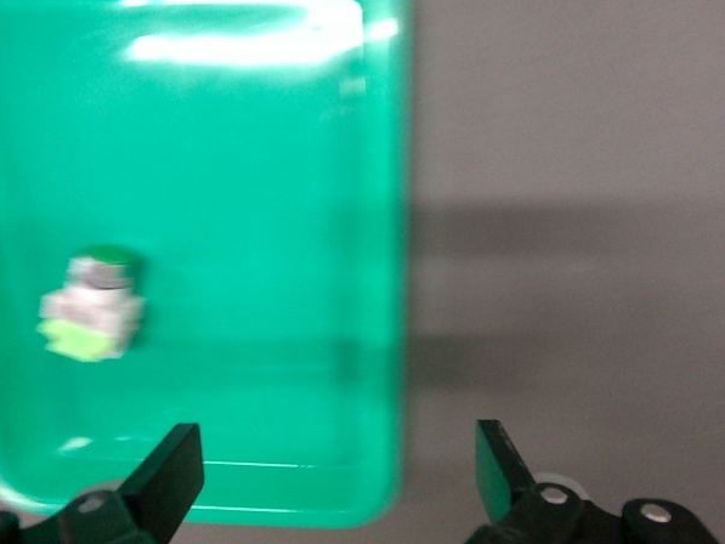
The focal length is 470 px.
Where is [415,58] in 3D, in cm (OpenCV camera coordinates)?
(2.7, -10.8, 23.9)

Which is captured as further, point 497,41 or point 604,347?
point 604,347

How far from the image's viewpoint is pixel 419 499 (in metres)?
0.322

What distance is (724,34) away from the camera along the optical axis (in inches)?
8.86

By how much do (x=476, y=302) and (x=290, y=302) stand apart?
0.361ft

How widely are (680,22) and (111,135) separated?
0.982 feet

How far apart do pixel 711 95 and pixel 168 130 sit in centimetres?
28.3

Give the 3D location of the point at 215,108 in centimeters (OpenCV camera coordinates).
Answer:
(-7.8, -8.7, 25.2)

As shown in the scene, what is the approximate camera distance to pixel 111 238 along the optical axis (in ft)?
0.917

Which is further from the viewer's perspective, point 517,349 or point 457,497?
point 457,497

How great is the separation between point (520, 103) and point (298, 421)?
0.232 meters

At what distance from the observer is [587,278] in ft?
0.873

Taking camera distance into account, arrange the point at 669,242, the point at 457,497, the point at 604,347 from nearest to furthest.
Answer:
the point at 669,242 → the point at 604,347 → the point at 457,497

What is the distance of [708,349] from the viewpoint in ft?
0.897

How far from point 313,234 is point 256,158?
0.052 m

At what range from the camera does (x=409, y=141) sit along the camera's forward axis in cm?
25.1

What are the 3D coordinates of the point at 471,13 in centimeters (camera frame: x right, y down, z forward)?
(5.4, -12.8, 23.1)

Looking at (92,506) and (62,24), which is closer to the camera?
(92,506)

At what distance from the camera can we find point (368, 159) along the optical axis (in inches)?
9.31

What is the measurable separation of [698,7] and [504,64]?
93 millimetres

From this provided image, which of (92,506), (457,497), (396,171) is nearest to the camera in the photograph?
(92,506)

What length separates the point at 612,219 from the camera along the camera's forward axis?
0.255 metres

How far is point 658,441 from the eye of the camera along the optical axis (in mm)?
294
